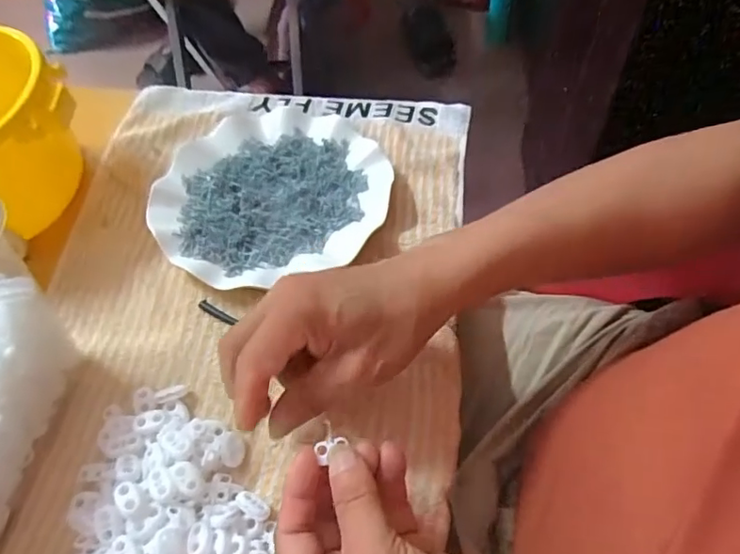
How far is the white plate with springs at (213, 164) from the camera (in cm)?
44.1
